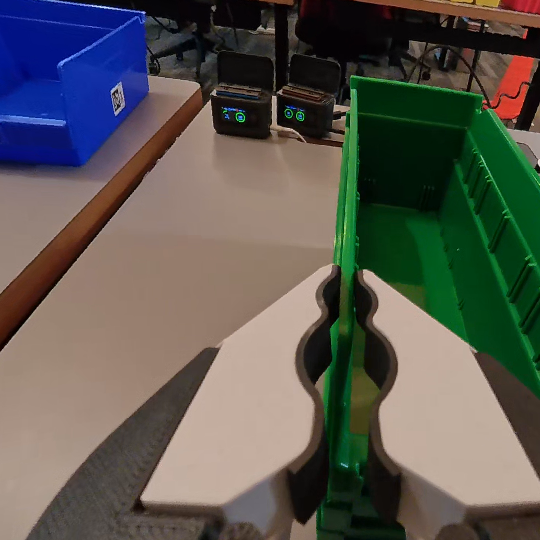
Operator: Estimate the extra distance from the camera to the long green plastic bin at pixel x=478, y=244 compared with the point at x=463, y=528. Give it in centimeters.
Robot: 20.4 cm
Operator: the point at x=170, y=66 further from lens than the grey table at pixel x=179, y=298
Return a boolean.
Robot: true
Operator: In this picture, how far from the camera is the point at x=122, y=98 (centimeters)?
Robot: 62.3 cm
Operator: Tell me how far into the scene the point at x=248, y=6 sits, measured from the camera. Give it in centimeters.
Robot: 174.3 cm
Operator: What's the distance to the point at x=161, y=190 from the camera position (centimeters)?
Robot: 50.8 cm
Operator: From where the camera sits, does the point at x=113, y=195 lie nearer than the point at x=375, y=221? Return a boolean.
Robot: false
Operator: How far does the long green plastic bin at pixel x=478, y=244 sit from the grey table at pixel x=179, y=298 (centimeters)?
Robot: 23.8 cm
